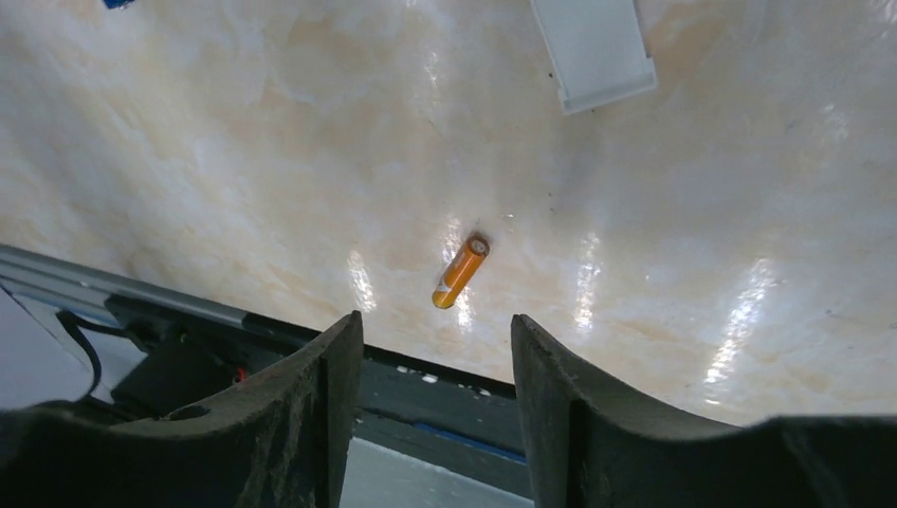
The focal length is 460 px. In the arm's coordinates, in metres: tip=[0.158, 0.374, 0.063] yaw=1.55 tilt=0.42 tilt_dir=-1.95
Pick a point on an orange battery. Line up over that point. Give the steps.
Orange battery: at (460, 273)
Going straight down, the gripper lands at: (486, 232)
Gap right in the image ≈ -0.008 m
Gap up in the image ≈ -0.019 m
Image right, in the arm's axes = (cos(yaw), sin(yaw)) = (cos(1.55), sin(1.55)) = (0.021, 1.000)
Image up, in the arm's axes = (-sin(yaw), cos(yaw)) = (-1.000, 0.021)
Move = gap right × image right + gap up × image up = -0.008 × (0.021, 1.000) + (-0.019) × (-1.000, 0.021) = (0.019, -0.008) m
New position = tip + move = (0.158, 0.374) + (0.019, -0.008) = (0.177, 0.366) m
Length of the move = √(0.019² + (-0.008)²) = 0.021 m
Lined up before the move (within 0.02 m)? 0.021 ≥ 0.02, so no
